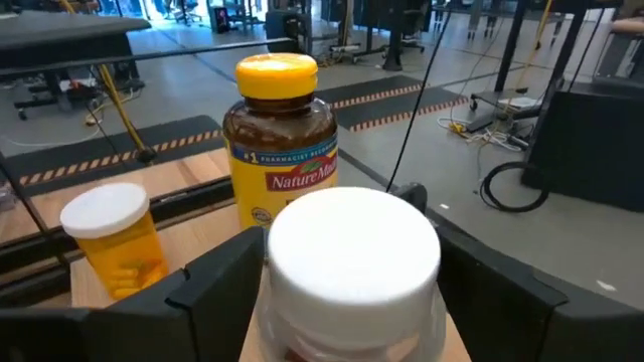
Distance from the fingertips to the white-capped bottle seen at x=351, y=263: 1.0in.
